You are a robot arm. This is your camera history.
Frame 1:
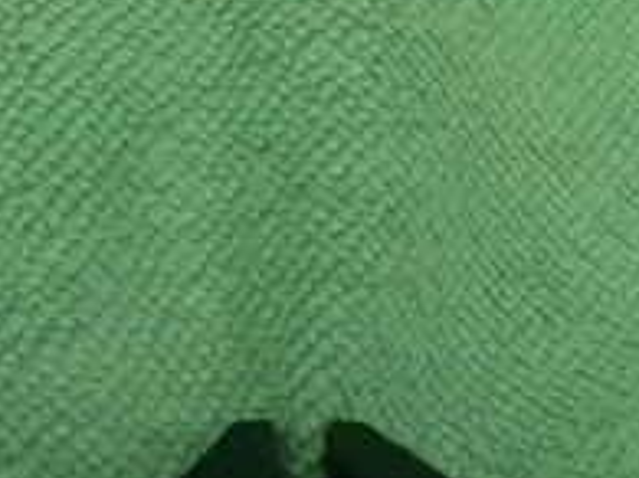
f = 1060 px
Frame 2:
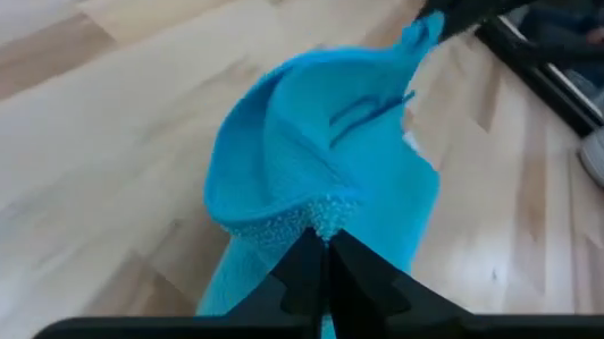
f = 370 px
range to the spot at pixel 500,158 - 39.4 centimetres
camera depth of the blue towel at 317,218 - 10.7 centimetres
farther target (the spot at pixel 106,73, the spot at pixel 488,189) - the spot at pixel 488,189
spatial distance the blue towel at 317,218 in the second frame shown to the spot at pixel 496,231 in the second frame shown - 27.0 centimetres
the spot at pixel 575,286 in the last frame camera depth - 34.0 centimetres
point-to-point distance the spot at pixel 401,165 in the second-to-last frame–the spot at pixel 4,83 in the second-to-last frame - 4.3 centimetres
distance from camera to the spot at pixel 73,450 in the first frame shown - 9.8 centimetres
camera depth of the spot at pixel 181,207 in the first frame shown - 10.6 centimetres
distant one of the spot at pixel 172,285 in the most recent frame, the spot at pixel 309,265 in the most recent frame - the spot at pixel 172,285 in the most recent frame
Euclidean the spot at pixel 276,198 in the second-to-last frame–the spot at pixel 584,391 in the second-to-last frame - 4.0 centimetres
